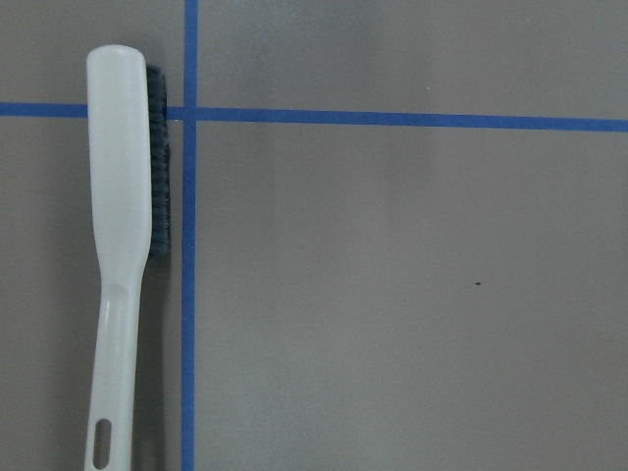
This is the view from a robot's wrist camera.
The straight-line distance between the spot at (x=25, y=149) and the brush @ (x=123, y=225) is 4 inches.
The straight-line distance between the spot at (x=493, y=266) and the spot at (x=264, y=414) is 9 inches.
The straight-line distance between the spot at (x=62, y=332) and the spot at (x=177, y=298) is 4 inches.
The straight-line distance between the spot at (x=375, y=354) and the spot at (x=227, y=102) is 9 inches.
Of the brush @ (x=123, y=225) and the spot at (x=493, y=266), nearest the camera position is the brush @ (x=123, y=225).
The distance from the camera to the spot at (x=62, y=332) comes out to 14 inches.
